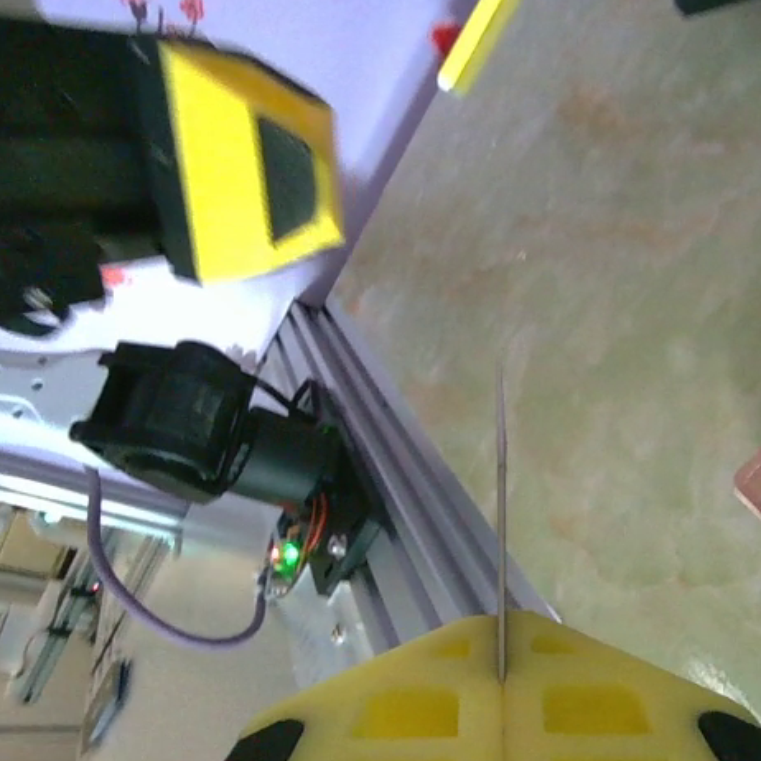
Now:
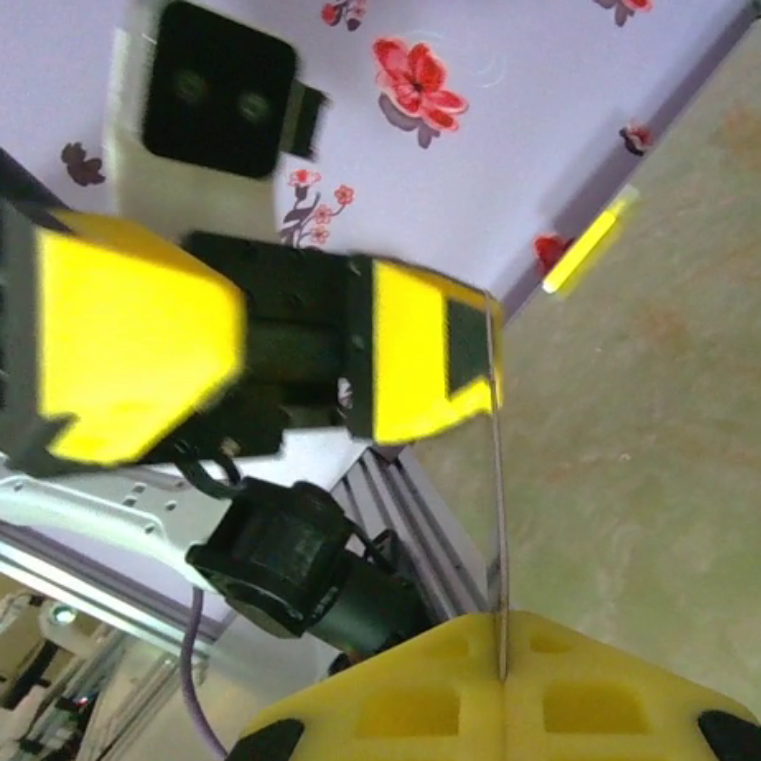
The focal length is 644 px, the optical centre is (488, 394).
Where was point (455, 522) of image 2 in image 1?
[372, 359]
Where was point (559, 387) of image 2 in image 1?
[459, 194]
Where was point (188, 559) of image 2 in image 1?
[73, 437]
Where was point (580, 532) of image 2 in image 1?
[482, 346]
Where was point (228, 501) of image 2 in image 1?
[104, 371]
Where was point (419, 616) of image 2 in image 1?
[343, 458]
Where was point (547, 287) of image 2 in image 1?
[443, 84]
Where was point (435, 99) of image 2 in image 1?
out of view
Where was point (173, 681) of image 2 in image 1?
[158, 557]
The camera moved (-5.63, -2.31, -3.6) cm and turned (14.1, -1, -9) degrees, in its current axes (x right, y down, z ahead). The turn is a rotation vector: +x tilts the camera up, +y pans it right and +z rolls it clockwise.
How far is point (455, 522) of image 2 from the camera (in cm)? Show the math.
Match in image 1: (372, 359)
Lens distortion: small
Corrected for the turn = (372, 359) rotated by (-14.1, 1, 9) degrees = (376, 501)
Shift in x = 376 − 455 = -79 px
Pixels from centre = 376 − 488 = -112 px
Depth = (focal length × move right − pixels from centre × move ahead) / shift = (644 × (-5.63) − (-112) × (-3.6)) / (-79) = (-3625.72 − 403.2) / (-79) = -4028.92 / (-79) = 51.0 cm
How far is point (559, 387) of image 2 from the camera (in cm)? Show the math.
Match in image 1: (459, 194)
Lens distortion: small
Corrected for the turn = (459, 194) rotated by (-14.1, 1, 9) degrees = (489, 357)
Shift in x = 489 − 559 = -70 px
Pixels from centre = 489 − 488 = 1 px
Depth = (focal length × move right − pixels from centre × move ahead) / shift = (644 × (-5.63) − 1 × (-3.6)) / (-70) = (-3625.72 − (-3.6)) / (-70) = -3622.12 / (-70) = 51.7 cm
